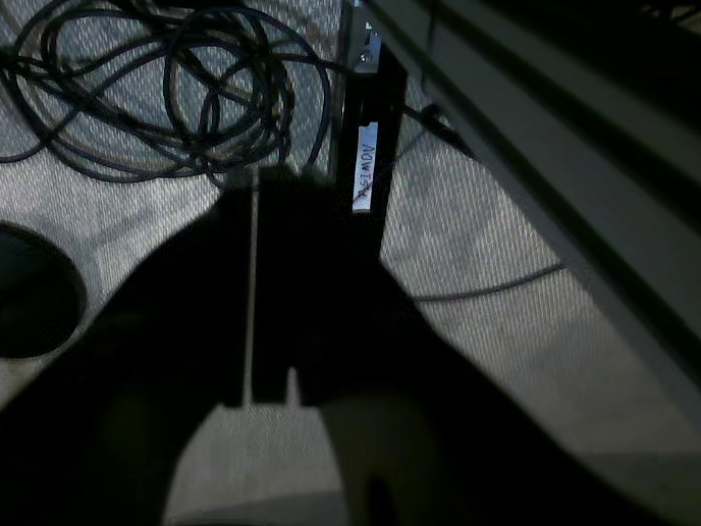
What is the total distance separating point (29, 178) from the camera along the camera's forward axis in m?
0.44

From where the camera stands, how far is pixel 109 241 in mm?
478

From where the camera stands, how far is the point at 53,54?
38.5 cm

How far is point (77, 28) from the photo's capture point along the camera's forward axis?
14.84 inches

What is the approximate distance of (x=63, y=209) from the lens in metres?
0.46

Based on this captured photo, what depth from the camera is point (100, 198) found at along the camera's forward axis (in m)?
0.46

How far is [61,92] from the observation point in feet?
1.32

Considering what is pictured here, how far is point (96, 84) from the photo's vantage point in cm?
40.2

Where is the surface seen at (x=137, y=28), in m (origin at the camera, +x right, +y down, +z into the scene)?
(-0.157, -0.173, 0.384)

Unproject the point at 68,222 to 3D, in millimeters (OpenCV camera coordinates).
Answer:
(-250, -36, 463)

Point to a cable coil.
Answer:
(123,71)
